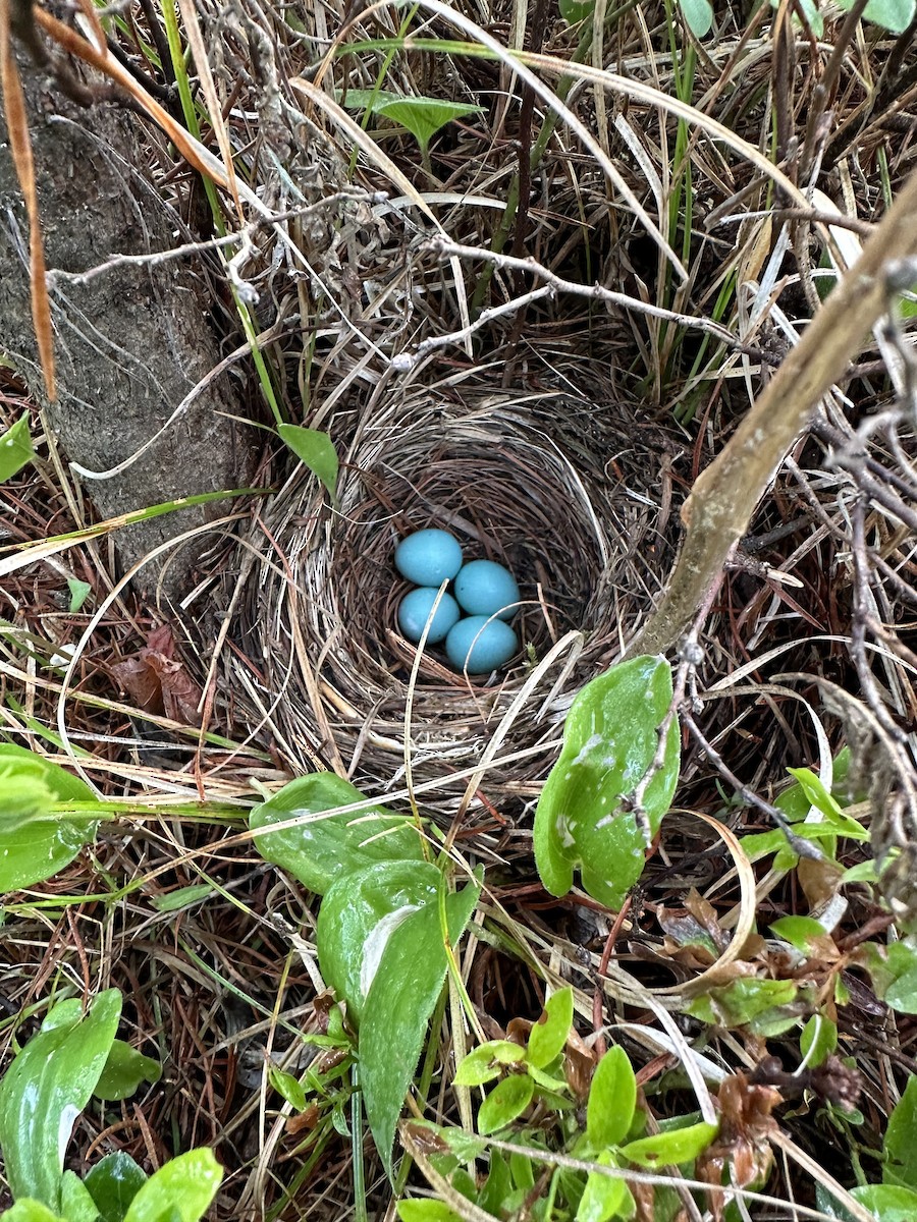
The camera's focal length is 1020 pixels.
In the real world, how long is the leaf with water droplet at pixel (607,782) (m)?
It measures roughly 0.052 meters.
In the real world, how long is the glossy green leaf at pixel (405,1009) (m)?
It measures roughly 0.056 meters.
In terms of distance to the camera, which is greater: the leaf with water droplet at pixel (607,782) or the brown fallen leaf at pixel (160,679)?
The brown fallen leaf is more distant.
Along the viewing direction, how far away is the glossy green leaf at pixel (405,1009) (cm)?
It's 20.5 centimeters away.
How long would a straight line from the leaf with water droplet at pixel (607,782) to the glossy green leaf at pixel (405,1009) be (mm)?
Estimated: 62 millimeters.
